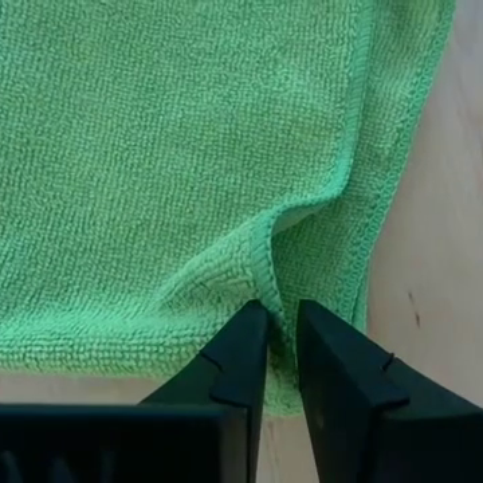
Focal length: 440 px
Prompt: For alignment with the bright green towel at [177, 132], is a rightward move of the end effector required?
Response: no

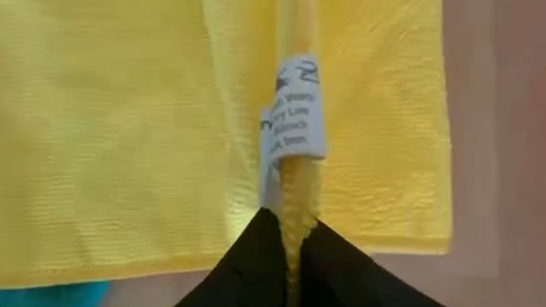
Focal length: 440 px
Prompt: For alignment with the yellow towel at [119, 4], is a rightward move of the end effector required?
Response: no

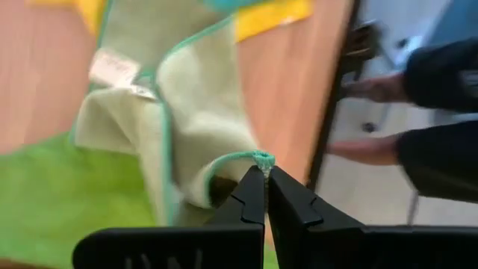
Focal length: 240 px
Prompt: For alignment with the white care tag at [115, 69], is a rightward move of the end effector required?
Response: no

